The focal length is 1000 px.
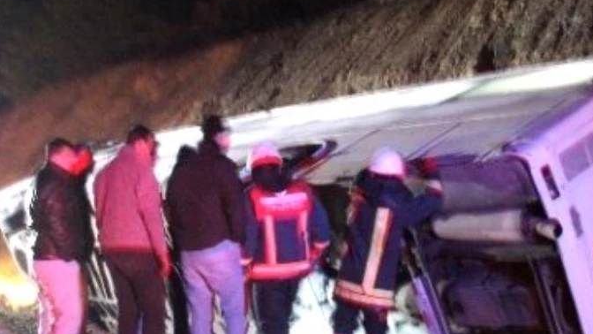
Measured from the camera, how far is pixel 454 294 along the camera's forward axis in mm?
5649

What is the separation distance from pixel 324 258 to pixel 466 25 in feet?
22.4

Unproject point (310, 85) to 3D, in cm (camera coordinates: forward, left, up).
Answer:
(1598, -22, 129)

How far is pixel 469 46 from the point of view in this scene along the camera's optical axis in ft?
40.2

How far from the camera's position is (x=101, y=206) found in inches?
267

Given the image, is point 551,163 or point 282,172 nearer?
point 551,163

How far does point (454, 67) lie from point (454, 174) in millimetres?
6836

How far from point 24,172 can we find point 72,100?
9.10 feet

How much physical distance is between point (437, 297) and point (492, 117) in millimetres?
1127

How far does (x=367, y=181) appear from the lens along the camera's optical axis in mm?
5997

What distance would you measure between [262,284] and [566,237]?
2473 millimetres

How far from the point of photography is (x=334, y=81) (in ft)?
49.8

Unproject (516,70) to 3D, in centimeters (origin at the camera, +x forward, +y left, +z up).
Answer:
(794, -176, 78)

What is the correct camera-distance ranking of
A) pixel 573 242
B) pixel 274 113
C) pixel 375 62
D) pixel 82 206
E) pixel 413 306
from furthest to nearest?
1. pixel 375 62
2. pixel 274 113
3. pixel 82 206
4. pixel 413 306
5. pixel 573 242

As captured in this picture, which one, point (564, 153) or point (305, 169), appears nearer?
point (564, 153)

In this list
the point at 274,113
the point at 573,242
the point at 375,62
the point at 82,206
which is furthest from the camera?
the point at 375,62

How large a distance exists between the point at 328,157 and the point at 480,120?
4.37 feet

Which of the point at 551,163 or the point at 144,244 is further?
the point at 144,244

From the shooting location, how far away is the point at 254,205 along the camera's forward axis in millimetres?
6874

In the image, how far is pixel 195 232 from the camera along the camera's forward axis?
674 centimetres

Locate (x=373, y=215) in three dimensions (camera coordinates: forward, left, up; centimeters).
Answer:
(600, -46, -29)

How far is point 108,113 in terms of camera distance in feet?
86.7

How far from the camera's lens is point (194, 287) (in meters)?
7.00
